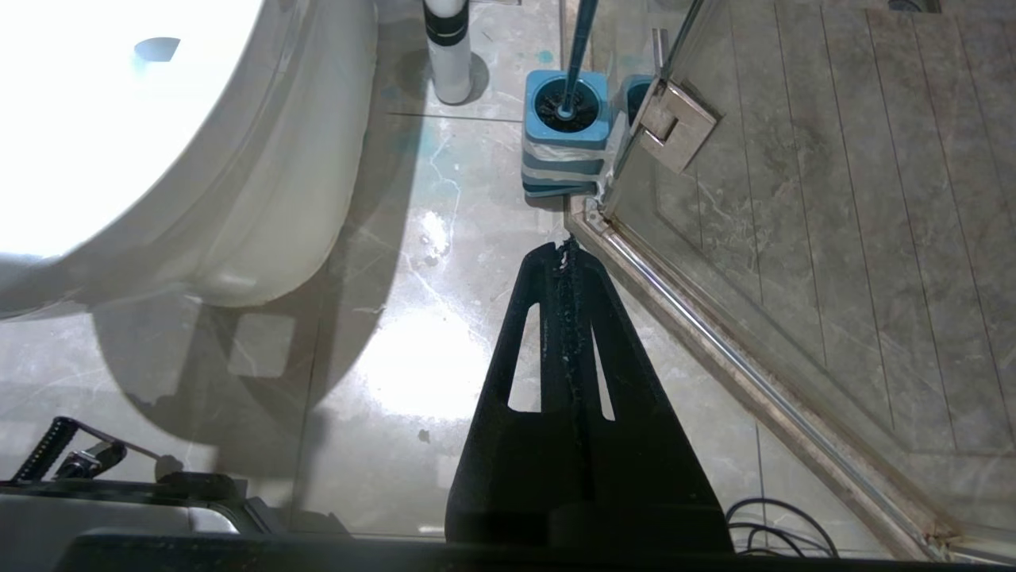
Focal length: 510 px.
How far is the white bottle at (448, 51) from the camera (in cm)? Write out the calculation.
Actual span ~ 5.5 cm
Edges: (429, 52), (470, 50)
Apparent span = sqrt((470 - 429)**2 + (52 - 50)**2) = 41 px
Distance = focal length * actual span / apparent span = 510 * 5.5 / 41 = 68.4 cm
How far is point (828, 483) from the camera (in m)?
0.592
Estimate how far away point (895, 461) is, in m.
0.555
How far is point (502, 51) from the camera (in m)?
0.812
